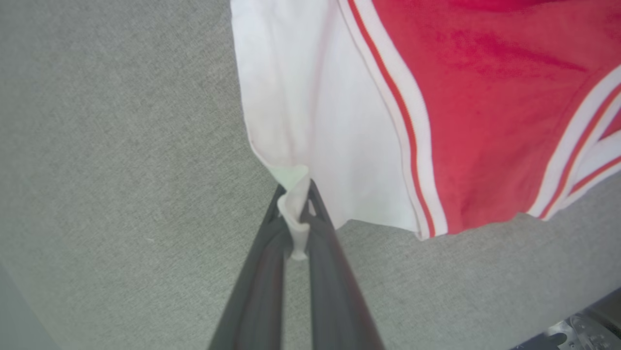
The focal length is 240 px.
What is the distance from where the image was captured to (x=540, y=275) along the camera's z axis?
0.15 metres

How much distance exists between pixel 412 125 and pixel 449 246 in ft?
0.27

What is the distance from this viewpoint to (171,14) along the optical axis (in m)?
0.15

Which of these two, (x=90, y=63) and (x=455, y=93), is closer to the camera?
(x=455, y=93)

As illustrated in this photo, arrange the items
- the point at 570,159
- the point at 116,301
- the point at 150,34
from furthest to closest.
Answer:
the point at 116,301
the point at 150,34
the point at 570,159

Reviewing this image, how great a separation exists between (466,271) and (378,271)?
0.06 meters

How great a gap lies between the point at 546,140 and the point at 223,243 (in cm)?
20.9

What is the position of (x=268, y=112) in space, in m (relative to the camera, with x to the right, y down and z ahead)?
(-0.025, -0.033, 0.142)

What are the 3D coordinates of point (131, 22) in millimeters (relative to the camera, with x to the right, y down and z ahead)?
(-120, -97, 153)

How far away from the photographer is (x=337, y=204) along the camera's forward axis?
14.6 cm

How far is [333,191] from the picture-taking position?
14.4 cm

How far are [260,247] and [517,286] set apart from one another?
0.19 meters

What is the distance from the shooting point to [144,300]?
0.18 meters

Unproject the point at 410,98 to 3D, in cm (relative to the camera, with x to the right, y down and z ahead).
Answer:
(5.7, -3.9, 13.4)

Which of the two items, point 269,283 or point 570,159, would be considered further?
point 570,159

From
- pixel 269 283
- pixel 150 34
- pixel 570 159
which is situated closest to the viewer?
pixel 269 283

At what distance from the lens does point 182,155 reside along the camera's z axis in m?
0.16

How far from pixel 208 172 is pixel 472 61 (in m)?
0.17

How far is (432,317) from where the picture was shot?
0.16 m

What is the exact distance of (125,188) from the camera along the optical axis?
0.544 feet

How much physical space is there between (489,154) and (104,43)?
259 millimetres

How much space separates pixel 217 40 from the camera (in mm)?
145

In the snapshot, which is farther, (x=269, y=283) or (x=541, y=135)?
(x=541, y=135)
